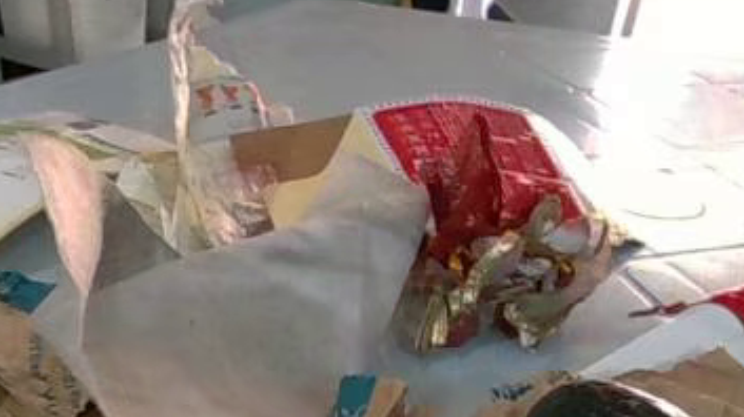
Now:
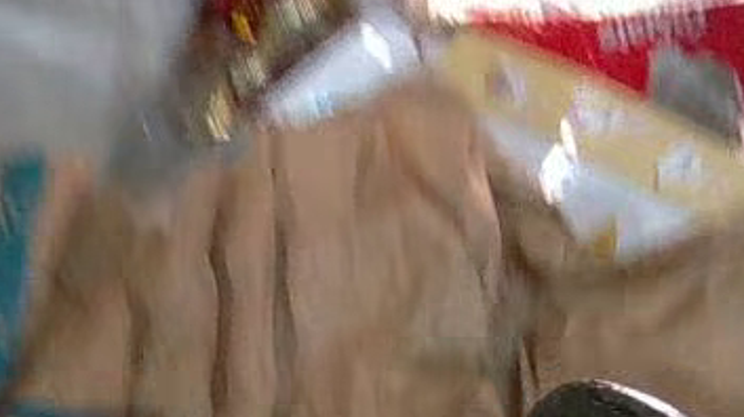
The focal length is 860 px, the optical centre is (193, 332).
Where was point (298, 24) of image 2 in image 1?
[503, 263]
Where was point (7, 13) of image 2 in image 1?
[283, 270]
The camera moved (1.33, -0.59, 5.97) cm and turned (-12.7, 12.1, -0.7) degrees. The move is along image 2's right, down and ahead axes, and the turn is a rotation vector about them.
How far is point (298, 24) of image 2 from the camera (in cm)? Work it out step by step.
Same point in image 1: (503, 263)
Lens distortion: small
With the camera's turn undone = (503, 263) rotated by (12.7, -12.1, 0.7) degrees = (319, 75)
Shift in y = 75 − 24 = 51 px
Pixels from centre = 75 − 332 = -257 px
Depth = (focal length × move down − pixels from centre × move ahead) / shift = (860 × (-0.59) − (-257) × 5.97) / 51 = (-507.4 − (-1534.29)) / 51 = 1026.89 / 51 = 20.1 cm
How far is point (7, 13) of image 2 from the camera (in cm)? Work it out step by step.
Same point in image 1: (283, 270)
Lens distortion: small
With the camera's turn undone = (283, 270) rotated by (12.7, -12.1, 0.7) degrees = (102, 71)
Shift in x = 102 − 7 = 95 px
Pixels from centre = 102 − 193 = -91 px
Depth = (focal length × move right − pixels from centre × move ahead) / shift = (860 × 1.33 − (-91) × 5.97) / 95 = (1143.8 − (-543.27)) / 95 = 1687.07 / 95 = 17.8 cm
